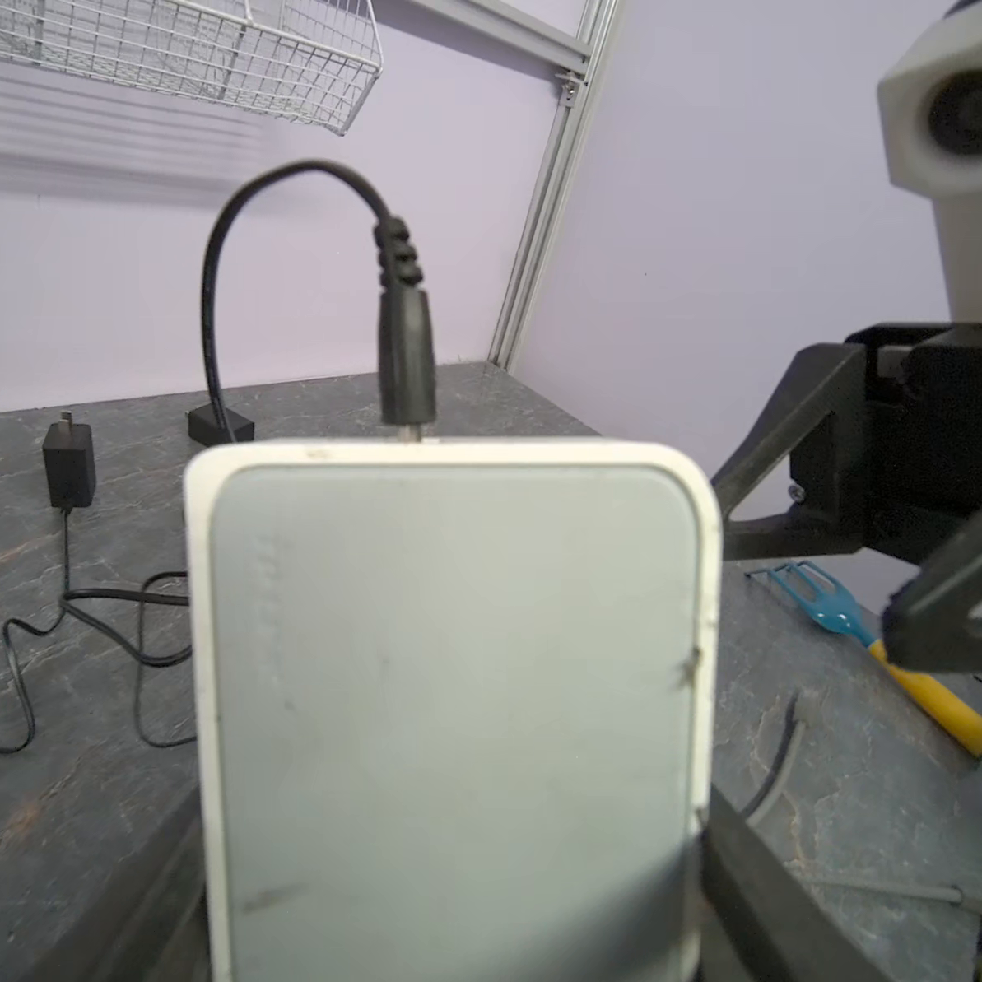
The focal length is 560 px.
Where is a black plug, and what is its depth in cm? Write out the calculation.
Pixel: (69, 440)
Edge pixels: (63, 411), (74, 507)
Size in the image = √((74 − 63)² + (507 − 411)²) = 97 px
Real size ≈ 6.7 cm
Distance = focal length × real size / size in the image = 560 × 6.7 / 97 = 38.7 cm
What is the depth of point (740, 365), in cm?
70.2
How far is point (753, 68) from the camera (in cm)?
63.7
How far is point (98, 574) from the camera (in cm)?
37.4
